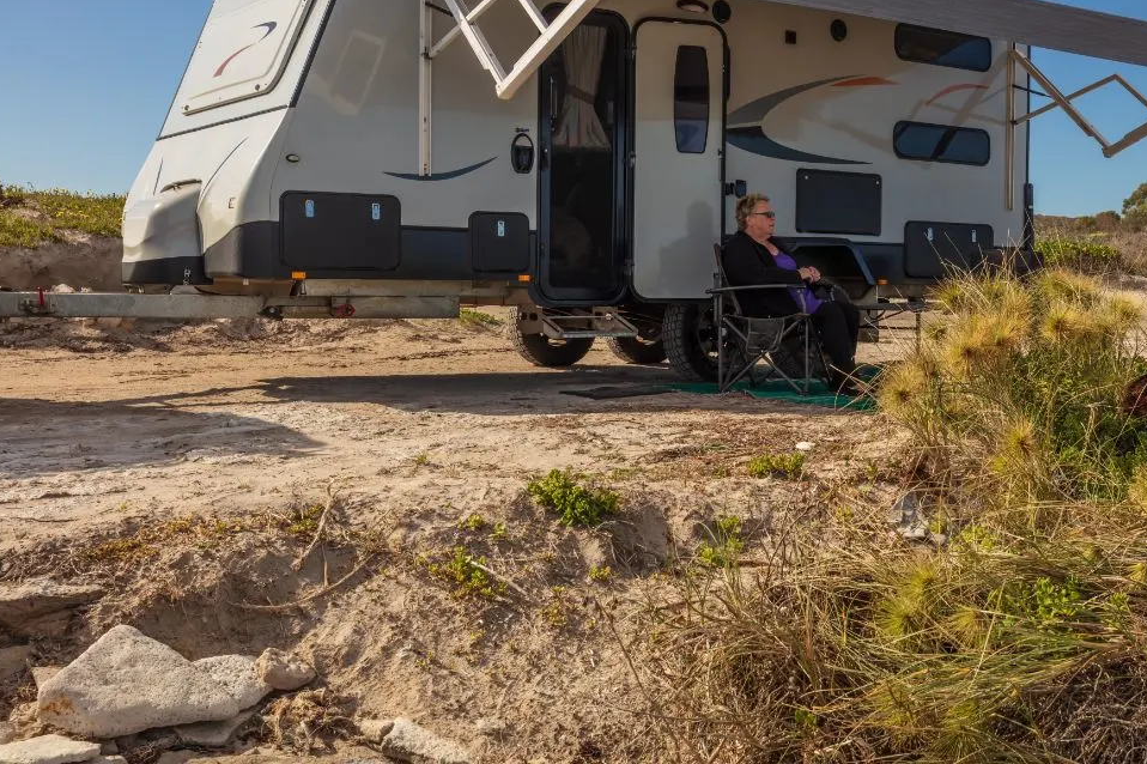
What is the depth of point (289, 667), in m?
3.55
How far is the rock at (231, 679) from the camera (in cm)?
349.2
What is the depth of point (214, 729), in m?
3.35
